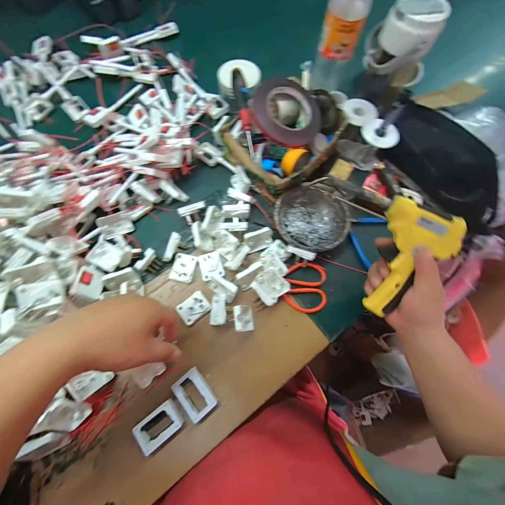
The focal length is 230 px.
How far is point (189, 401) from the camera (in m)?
0.33
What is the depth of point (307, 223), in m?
0.40
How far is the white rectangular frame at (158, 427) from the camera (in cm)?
32.2
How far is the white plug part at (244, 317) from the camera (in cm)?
35.4
